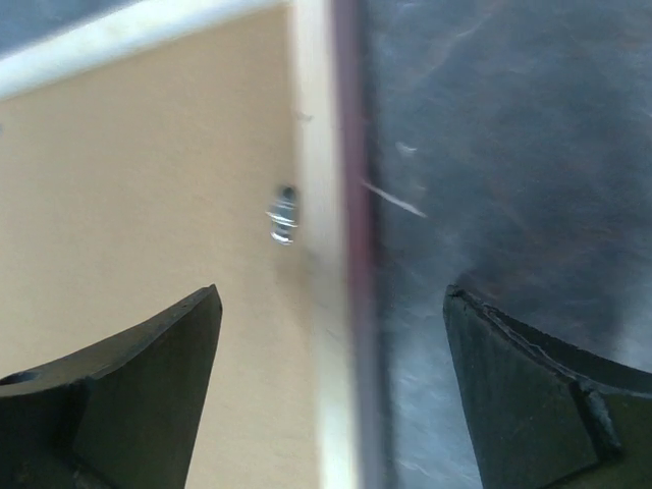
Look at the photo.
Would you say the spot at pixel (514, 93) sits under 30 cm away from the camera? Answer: Yes
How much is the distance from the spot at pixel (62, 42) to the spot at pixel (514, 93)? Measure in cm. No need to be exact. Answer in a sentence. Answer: As the crow flies, the spot at pixel (62, 42) to the spot at pixel (514, 93) is 23 cm.
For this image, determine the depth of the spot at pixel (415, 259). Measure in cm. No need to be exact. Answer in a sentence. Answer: Seen from the camera, the spot at pixel (415, 259) lies at a depth of 16 cm.
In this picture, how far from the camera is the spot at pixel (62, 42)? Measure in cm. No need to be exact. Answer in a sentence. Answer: Relative to the camera, the spot at pixel (62, 42) sits at a depth of 24 cm.
